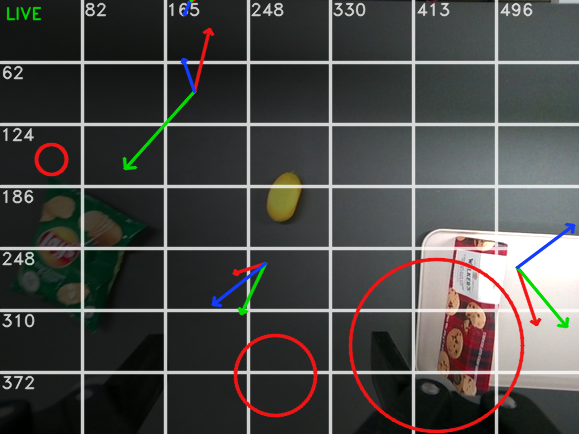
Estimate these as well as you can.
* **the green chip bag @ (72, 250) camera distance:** 547 millimetres
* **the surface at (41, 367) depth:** 607 millimetres
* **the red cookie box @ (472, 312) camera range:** 531 millimetres
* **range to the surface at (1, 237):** 605 millimetres
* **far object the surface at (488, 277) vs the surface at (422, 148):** the surface at (422, 148)
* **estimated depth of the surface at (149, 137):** 603 millimetres
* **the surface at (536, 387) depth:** 605 millimetres
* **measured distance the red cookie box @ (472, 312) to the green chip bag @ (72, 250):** 626 millimetres
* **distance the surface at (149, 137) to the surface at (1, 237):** 310 millimetres
